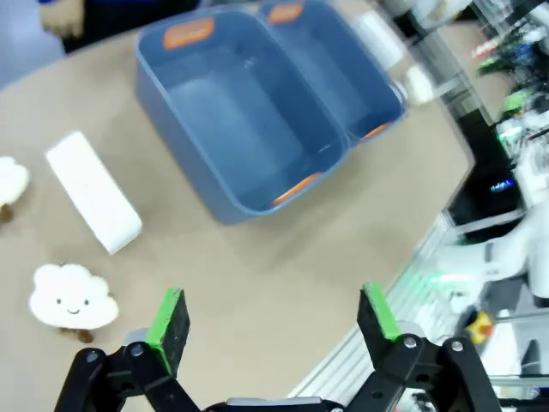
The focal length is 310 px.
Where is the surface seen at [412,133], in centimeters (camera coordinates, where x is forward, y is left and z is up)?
(66.7, -32.4, 18.1)

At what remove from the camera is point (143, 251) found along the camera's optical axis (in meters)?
0.355

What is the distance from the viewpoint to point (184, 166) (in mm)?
382

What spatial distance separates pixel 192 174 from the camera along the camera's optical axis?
37.7 cm

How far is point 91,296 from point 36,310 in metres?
0.070

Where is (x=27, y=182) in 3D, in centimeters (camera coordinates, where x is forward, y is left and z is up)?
(29.4, 30.3, 3.5)

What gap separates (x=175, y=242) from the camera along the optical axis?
14.83 inches

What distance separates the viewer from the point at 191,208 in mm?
397

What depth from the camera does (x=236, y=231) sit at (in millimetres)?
418

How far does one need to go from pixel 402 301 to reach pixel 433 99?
22.28 inches

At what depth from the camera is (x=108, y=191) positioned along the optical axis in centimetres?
28.7

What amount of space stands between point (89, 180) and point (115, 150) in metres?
0.101

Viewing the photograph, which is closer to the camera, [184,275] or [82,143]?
[82,143]

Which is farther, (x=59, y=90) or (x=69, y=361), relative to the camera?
(x=59, y=90)

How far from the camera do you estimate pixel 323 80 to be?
1.834 feet

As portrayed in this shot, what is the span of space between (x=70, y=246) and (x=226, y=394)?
10.58 inches

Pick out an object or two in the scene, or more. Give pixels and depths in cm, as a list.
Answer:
- smiling sheep (73, 296): 26.7 cm

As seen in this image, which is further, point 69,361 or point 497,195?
point 497,195
